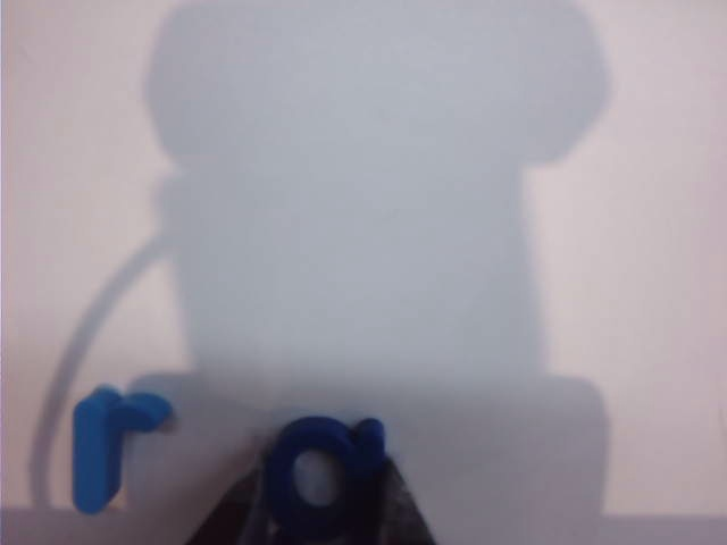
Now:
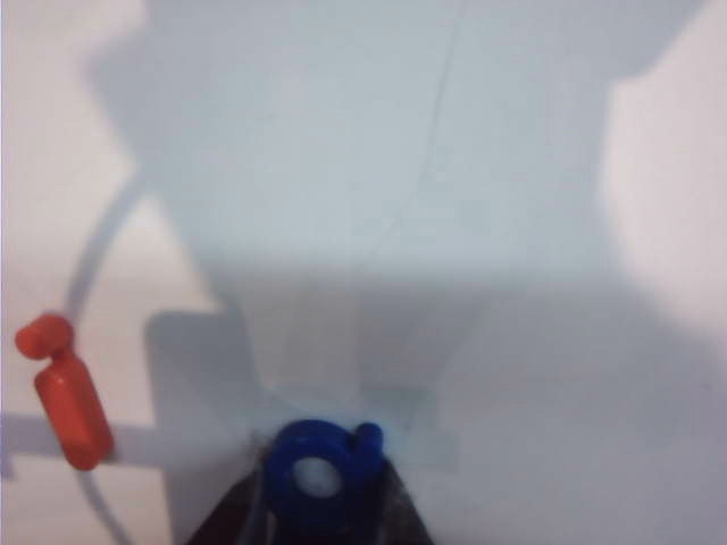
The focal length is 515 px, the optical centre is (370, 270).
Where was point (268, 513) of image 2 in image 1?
on the gripper
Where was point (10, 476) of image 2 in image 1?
out of view
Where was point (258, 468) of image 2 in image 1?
on the gripper
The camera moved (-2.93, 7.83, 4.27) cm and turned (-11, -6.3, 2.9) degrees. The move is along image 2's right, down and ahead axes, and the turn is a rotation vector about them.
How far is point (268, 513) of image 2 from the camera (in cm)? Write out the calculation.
In image 1: it moves with the camera, so can't triangulate
Depth ~ 9.6 cm
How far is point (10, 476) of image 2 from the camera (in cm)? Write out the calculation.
In image 1: out of view, so can't triangulate
Depth ~ 11.2 cm
